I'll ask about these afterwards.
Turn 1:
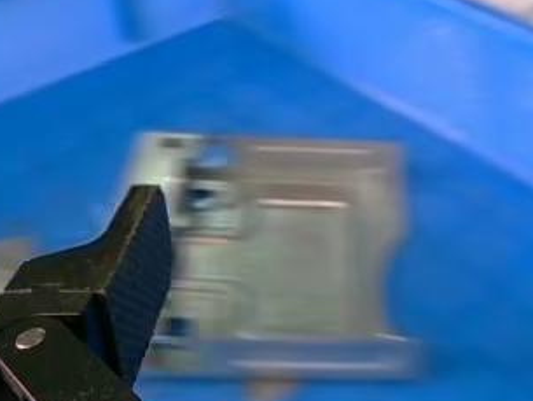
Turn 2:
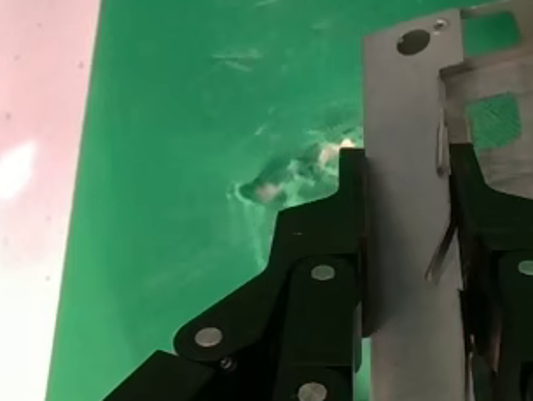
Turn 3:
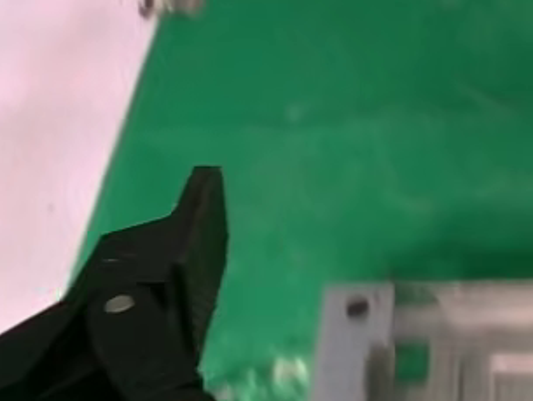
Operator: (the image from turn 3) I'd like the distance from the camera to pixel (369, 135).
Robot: approx. 29.3 cm
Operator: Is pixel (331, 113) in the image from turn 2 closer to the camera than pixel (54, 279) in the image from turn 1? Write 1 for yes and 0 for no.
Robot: 0
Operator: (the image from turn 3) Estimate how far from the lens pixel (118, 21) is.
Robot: approx. 59.4 cm
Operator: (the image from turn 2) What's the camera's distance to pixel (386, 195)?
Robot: approx. 15.5 cm
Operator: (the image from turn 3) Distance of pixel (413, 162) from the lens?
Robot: approx. 27.9 cm
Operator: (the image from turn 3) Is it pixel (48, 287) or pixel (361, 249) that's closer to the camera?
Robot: pixel (361, 249)
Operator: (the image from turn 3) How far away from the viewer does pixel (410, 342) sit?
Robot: approx. 24.5 cm
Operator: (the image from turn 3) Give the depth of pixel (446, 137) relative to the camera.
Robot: approx. 27.9 cm
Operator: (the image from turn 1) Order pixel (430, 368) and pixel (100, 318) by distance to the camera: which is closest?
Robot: pixel (100, 318)
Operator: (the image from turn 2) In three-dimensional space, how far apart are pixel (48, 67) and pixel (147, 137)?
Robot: approx. 27.3 cm
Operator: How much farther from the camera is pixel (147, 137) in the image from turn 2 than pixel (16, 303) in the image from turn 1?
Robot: 14.3 cm
